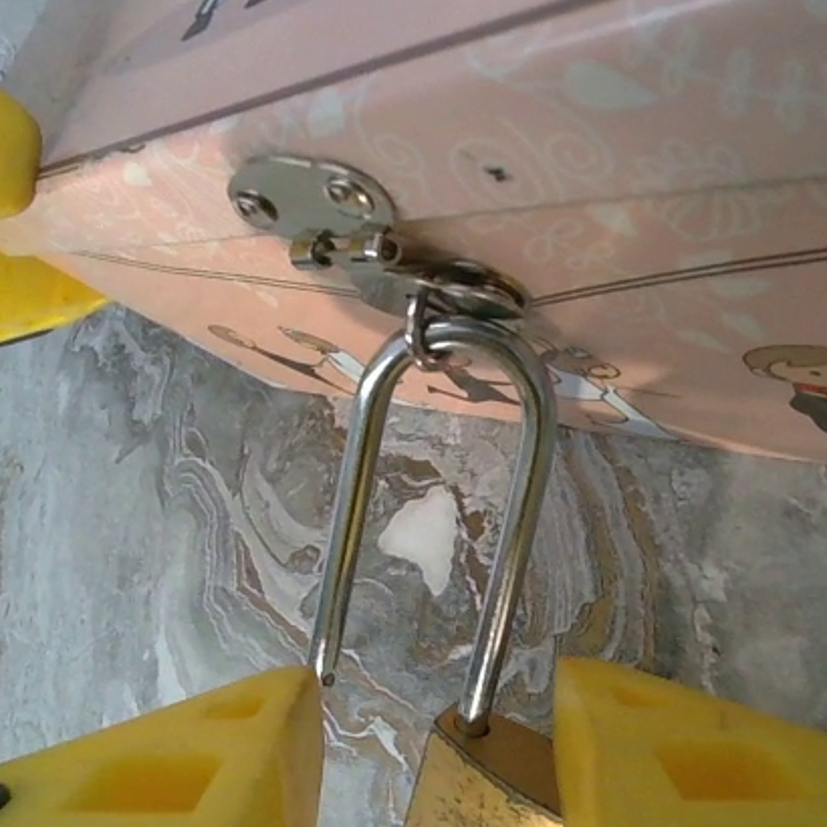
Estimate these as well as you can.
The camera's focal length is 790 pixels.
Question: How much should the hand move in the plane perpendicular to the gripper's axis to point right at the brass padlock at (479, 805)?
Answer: 5 millimetres right / 19 millimetres down

